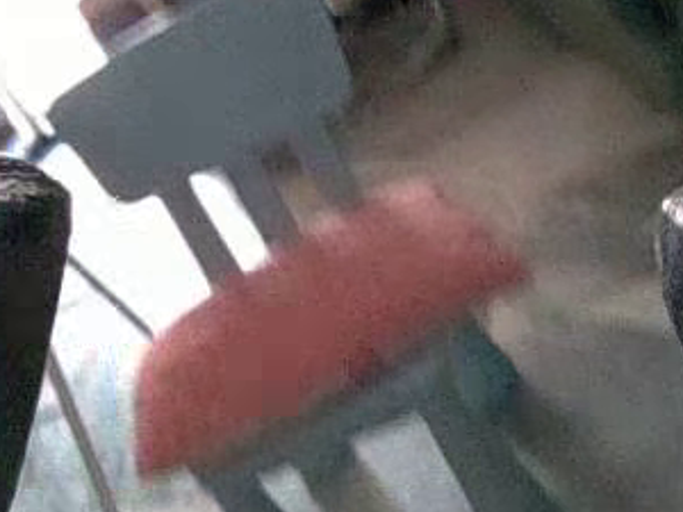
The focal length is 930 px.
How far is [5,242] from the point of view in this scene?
0.079 metres

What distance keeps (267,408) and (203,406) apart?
0.065m

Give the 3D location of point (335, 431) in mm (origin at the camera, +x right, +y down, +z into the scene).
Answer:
(-7, 167, 922)

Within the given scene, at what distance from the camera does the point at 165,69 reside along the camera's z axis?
1022mm

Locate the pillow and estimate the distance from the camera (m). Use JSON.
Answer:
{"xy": [322, 324], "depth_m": 0.921}

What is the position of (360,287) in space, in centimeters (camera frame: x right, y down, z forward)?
(1.8, 2.9, 93.1)

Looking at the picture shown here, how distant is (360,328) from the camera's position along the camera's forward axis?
0.904 metres

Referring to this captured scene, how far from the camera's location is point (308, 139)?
1052mm

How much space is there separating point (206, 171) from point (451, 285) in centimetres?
33.5

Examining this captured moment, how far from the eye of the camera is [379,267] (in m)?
0.940

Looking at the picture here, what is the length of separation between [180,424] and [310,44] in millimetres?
422

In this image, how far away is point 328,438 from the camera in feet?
3.039

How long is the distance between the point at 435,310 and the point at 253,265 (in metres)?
0.259

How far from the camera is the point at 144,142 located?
1.056m

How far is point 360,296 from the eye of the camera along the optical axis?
922 mm
